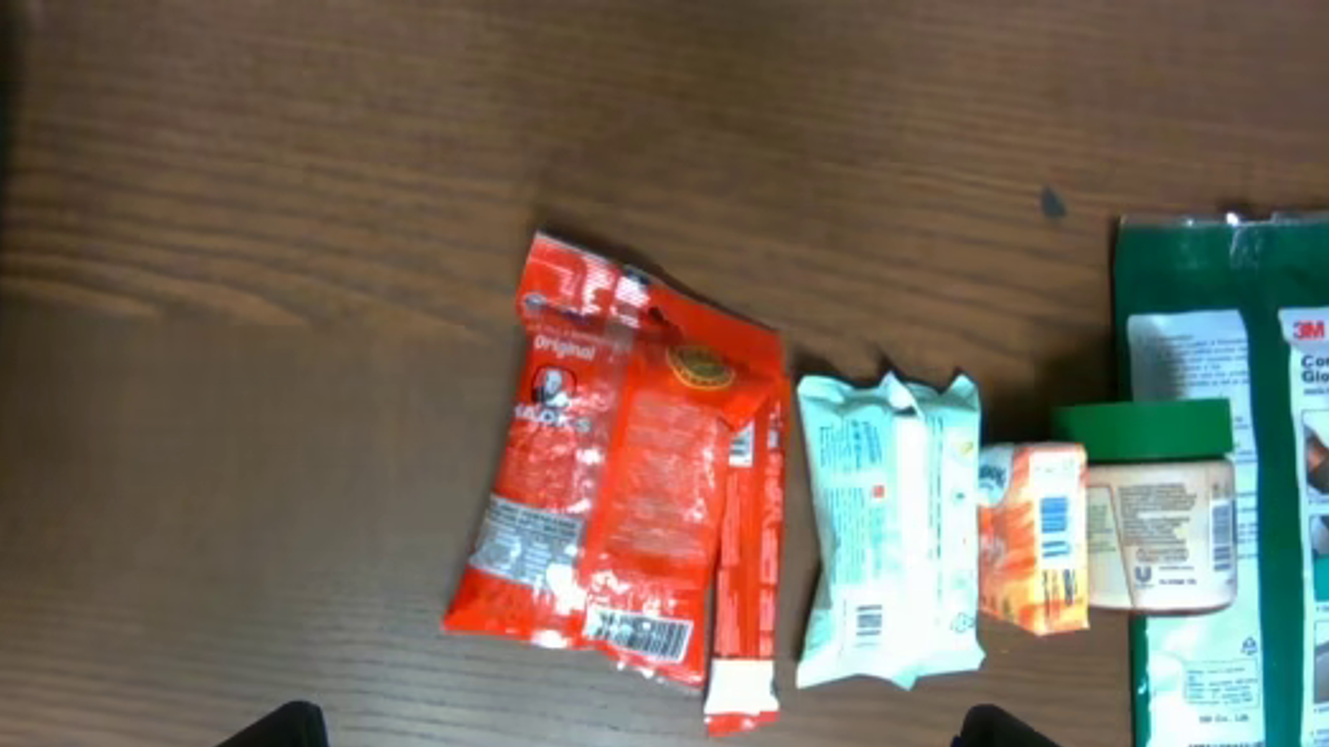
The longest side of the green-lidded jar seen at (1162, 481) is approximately 3.2in.
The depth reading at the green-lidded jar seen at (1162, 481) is 12.5in.
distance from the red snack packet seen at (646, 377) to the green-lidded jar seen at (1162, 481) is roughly 8.0in
